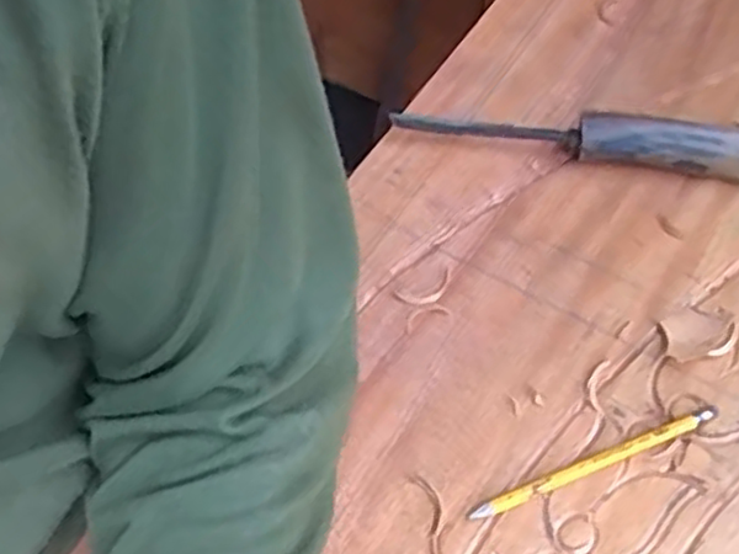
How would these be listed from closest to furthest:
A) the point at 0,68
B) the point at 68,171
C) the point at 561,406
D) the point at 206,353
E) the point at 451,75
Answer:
the point at 0,68 < the point at 68,171 < the point at 206,353 < the point at 561,406 < the point at 451,75

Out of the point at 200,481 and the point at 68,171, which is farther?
the point at 200,481

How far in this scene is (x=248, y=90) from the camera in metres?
0.263

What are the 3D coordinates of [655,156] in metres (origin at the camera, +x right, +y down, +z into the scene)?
(0.183, -0.077, 0.516)

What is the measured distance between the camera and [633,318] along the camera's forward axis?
0.476m

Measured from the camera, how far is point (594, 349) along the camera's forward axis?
465 mm

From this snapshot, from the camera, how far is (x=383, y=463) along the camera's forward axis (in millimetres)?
433

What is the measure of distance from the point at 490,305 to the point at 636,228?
0.112 metres

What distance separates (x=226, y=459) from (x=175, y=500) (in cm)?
2.4

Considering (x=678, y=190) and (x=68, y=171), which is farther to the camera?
(x=678, y=190)

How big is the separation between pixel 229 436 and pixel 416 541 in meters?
0.130

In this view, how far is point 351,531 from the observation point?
1.356 feet

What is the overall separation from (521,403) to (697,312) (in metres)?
0.123

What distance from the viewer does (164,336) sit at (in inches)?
12.06

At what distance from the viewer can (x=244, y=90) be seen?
0.262 meters

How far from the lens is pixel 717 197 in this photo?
52.0 cm

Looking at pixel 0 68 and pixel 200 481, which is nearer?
pixel 0 68

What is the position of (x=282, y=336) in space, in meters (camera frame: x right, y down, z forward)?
(-0.037, 0.025, 0.348)

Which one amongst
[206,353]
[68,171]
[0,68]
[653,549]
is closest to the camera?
[0,68]

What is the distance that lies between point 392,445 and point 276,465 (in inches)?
4.48

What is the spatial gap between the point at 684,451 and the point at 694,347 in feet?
0.200

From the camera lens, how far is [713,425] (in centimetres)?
43.4

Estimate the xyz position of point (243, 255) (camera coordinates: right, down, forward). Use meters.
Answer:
(-0.046, -0.008, 0.299)
